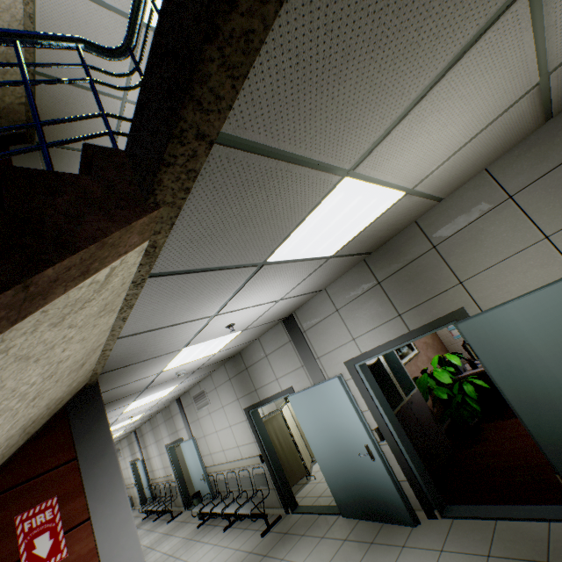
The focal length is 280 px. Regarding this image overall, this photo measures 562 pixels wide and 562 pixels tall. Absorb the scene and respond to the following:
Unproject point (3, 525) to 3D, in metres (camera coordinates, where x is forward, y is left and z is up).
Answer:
(2.15, 2.12, -1.87)

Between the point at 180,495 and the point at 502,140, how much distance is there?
1267 centimetres

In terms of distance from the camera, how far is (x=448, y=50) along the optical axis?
1215 millimetres

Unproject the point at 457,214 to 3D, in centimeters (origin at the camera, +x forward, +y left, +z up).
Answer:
(306, -192, 72)

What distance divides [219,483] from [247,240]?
8.08m

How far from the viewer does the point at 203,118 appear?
0.88 metres

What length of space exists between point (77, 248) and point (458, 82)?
1880 mm

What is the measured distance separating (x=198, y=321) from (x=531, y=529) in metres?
3.98

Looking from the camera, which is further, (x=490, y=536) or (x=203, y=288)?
(x=490, y=536)

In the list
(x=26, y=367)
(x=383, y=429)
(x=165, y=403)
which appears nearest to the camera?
(x=26, y=367)

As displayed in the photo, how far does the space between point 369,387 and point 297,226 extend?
9.90 feet

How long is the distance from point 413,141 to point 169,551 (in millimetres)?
9751

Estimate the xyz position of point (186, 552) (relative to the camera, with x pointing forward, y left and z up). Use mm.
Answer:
(6324, 2125, -6117)

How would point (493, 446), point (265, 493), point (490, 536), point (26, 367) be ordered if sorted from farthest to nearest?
point (265, 493)
point (493, 446)
point (490, 536)
point (26, 367)

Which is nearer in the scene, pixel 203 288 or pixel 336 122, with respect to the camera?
pixel 336 122

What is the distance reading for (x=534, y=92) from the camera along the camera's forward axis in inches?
74.7

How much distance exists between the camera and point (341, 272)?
12.9 feet

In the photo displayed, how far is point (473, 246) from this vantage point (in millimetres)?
2990

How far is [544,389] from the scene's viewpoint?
8.62 feet

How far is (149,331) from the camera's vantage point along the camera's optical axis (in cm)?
257

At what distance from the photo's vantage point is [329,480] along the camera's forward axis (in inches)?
185

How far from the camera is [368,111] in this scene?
1321 mm

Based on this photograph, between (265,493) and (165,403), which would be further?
(165,403)
